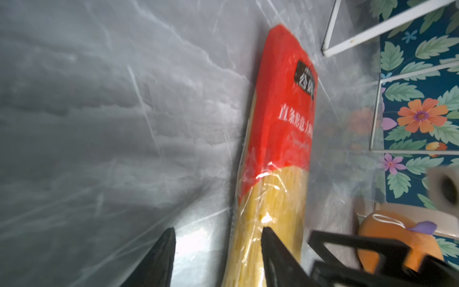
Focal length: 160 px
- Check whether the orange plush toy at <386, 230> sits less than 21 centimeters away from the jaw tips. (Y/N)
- N
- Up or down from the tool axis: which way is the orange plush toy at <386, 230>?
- down
